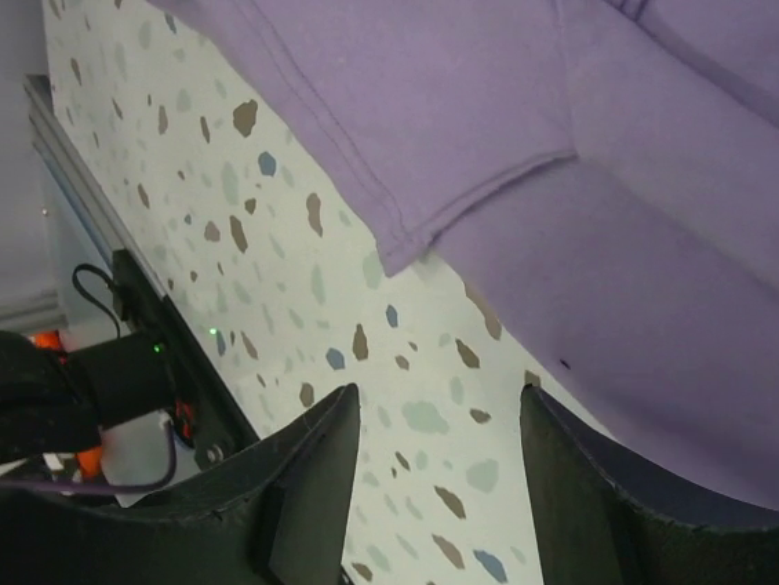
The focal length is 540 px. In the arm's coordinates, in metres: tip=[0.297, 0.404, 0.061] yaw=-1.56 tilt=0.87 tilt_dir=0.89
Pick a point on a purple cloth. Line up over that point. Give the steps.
Purple cloth: at (643, 170)
Where the gripper would land: (535, 350)
Error right in the picture ≈ 0.031 m
Error up in the picture ≈ 0.060 m
Picture right, in the arm's axes = (cos(yaw), sin(yaw)) = (cos(-1.56), sin(-1.56)) = (0.011, -1.000)
Picture up, in the arm's axes = (-sin(yaw), cos(yaw)) = (1.000, 0.011)
Move = error right × picture right + error up × picture up = 0.031 × (0.011, -1.000) + 0.060 × (1.000, 0.011) = (0.060, -0.030) m
New position = tip + move = (0.297, 0.404) + (0.060, -0.030) = (0.357, 0.374) m
Length of the move = √(0.060² + (-0.030)²) = 0.067 m
Lined up to begin with (within 0.02 m)? 0.067 ≥ 0.02, so no
